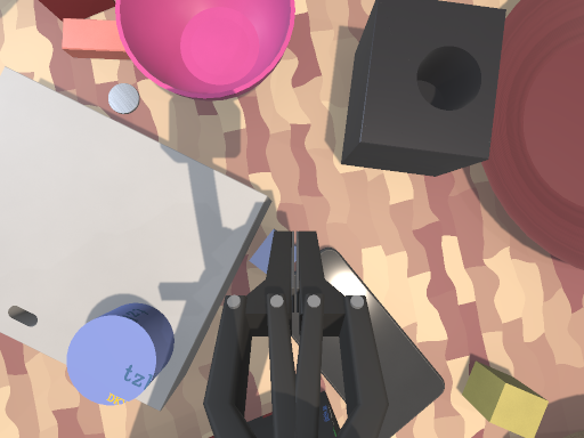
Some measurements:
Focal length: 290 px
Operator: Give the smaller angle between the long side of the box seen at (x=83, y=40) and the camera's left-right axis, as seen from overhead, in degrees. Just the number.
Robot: 2
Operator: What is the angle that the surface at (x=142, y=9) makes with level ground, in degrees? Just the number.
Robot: 65
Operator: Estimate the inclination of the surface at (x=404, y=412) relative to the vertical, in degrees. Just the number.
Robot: 90
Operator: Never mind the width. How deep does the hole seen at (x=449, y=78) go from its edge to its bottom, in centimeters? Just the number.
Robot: 4
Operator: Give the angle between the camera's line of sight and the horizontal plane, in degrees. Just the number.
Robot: 89
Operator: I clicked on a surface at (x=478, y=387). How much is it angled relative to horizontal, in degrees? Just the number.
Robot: 90
